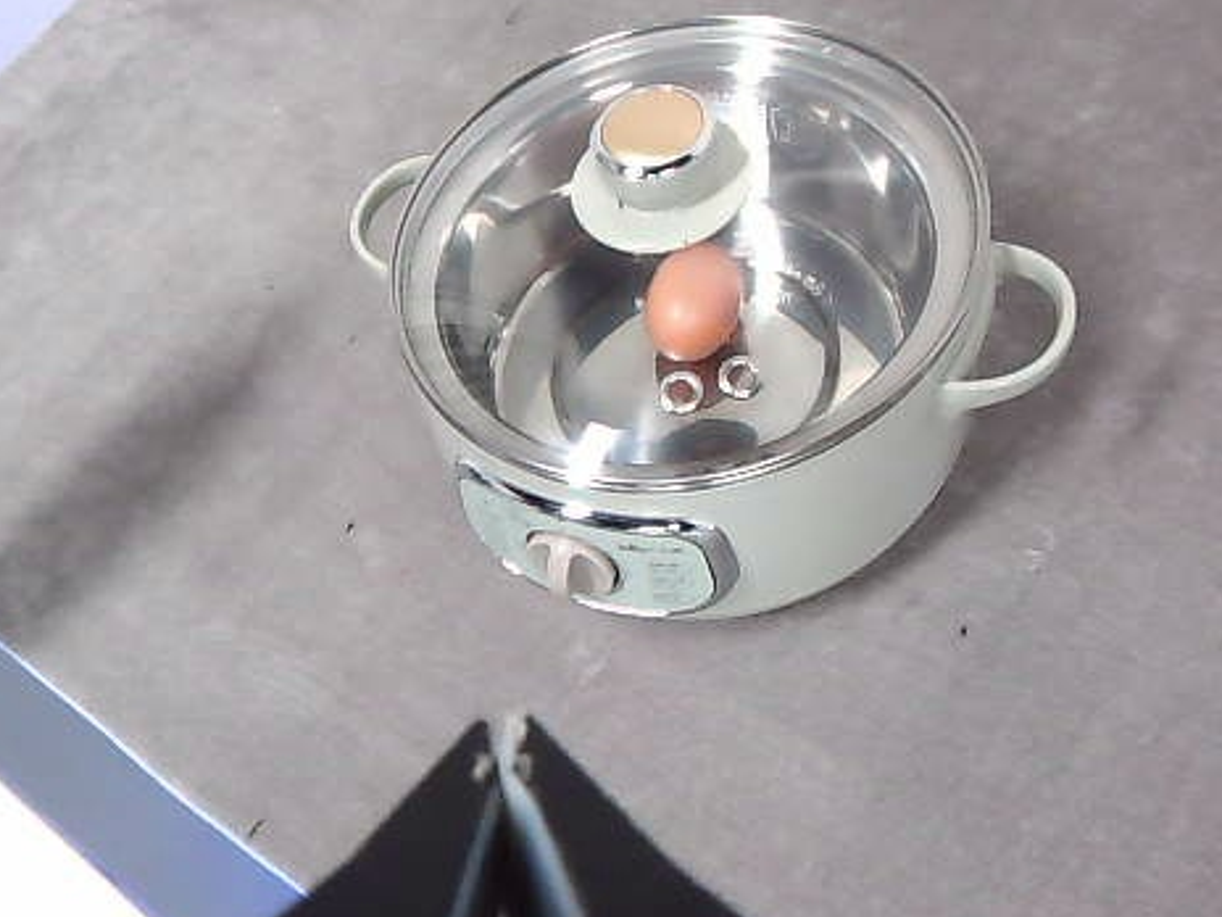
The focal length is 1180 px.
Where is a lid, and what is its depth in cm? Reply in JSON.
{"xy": [828, 185], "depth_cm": 52.4}
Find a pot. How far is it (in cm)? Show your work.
Location: (775, 512)
Opposite edges: (457, 482), (969, 134)
Size in the image = √((969 - 457)² + (482 - 134)²) = 619 px
Physical size ≈ 24.5 cm
Distance = focal length · physical size / size in the image = 1180 · 24.5 / 619 = 46.7 cm
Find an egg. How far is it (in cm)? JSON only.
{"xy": [693, 304], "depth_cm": 52.3}
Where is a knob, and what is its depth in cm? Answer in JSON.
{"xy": [657, 148], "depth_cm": 43.1}
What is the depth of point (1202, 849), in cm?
45.7
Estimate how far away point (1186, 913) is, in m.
0.448
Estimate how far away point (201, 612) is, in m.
0.611
